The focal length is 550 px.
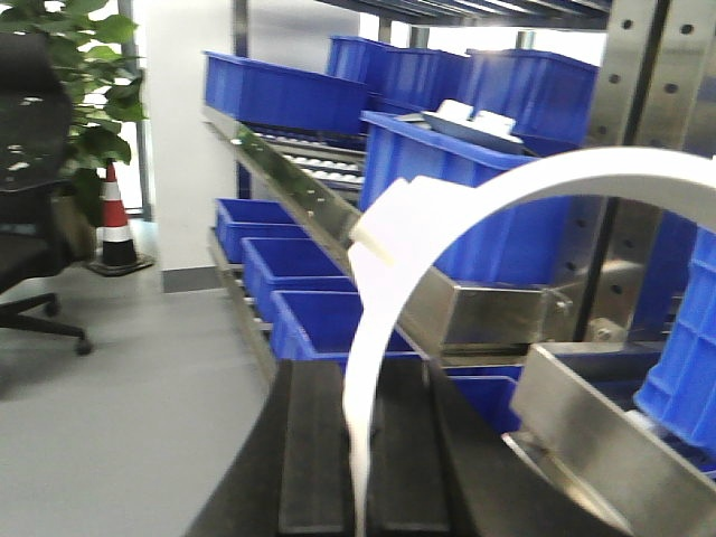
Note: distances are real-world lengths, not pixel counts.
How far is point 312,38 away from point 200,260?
1.100 m

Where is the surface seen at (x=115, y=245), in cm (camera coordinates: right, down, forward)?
(-119.7, -2.8, 276.2)

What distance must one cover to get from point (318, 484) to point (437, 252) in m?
0.046

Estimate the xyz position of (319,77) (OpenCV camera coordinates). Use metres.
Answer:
(-0.122, -0.539, 1.734)

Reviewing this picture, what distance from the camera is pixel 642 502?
384 mm

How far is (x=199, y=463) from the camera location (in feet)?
5.199

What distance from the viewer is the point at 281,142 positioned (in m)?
1.401

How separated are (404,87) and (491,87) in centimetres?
40.6

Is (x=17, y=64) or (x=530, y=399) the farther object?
(x=17, y=64)

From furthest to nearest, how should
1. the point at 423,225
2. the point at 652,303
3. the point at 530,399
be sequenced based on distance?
the point at 652,303, the point at 530,399, the point at 423,225

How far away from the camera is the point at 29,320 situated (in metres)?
2.036

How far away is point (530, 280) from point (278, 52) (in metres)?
1.888

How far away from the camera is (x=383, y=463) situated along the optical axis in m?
0.083

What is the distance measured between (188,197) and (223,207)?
355mm

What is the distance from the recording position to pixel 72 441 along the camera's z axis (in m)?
1.638

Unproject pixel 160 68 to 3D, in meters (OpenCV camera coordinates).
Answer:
(-0.791, -0.729, 2.239)

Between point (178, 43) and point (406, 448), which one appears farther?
point (178, 43)

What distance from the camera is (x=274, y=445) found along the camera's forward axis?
0.088 meters

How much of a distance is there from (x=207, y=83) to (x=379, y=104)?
1.871 feet

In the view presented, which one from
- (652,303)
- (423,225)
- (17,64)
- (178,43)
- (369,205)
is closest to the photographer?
(423,225)

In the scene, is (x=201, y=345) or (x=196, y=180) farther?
(x=196, y=180)

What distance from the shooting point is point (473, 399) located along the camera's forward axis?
4.023ft

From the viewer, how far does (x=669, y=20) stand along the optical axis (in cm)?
58.5
